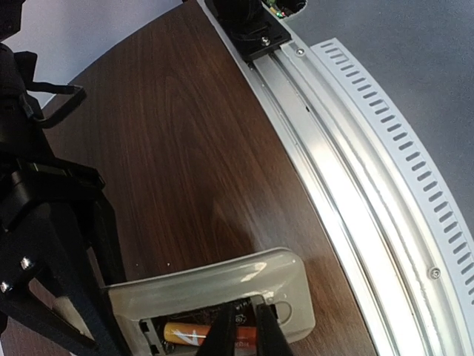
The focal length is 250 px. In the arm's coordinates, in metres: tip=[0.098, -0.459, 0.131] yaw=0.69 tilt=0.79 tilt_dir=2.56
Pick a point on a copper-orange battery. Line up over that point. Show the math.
Copper-orange battery: pixel (178, 333)
Spot straight below the gripper: (248, 313)
Error right in the image ~ -0.027 m
Error up in the image ~ -0.010 m
Image right, in the arm's axes = (cos(yaw), sin(yaw)) = (cos(0.69), sin(0.69)) = (0.771, 0.637)
Image up, in the arm's axes = (-sin(yaw), cos(yaw)) = (-0.637, 0.771)
Move = error right * image right + error up * image up = -0.027 * (0.771, 0.637) + (-0.010) * (-0.637, 0.771) = (-0.014, -0.025) m
Target = tip + move = (0.098, -0.459) + (-0.014, -0.025) = (0.084, -0.484) m
Length of the move = sqrt((-0.014)**2 + (-0.025)**2) = 0.029 m
Lined up before the move (within 0.02 m)? 0.029 >= 0.02, so no
